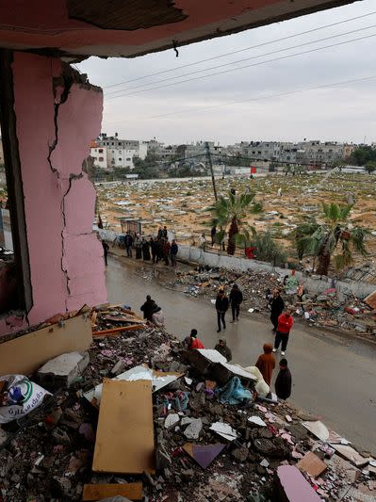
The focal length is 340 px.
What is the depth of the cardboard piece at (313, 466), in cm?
283.0
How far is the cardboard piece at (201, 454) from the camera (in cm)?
275.6
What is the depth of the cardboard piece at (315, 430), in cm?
343.9
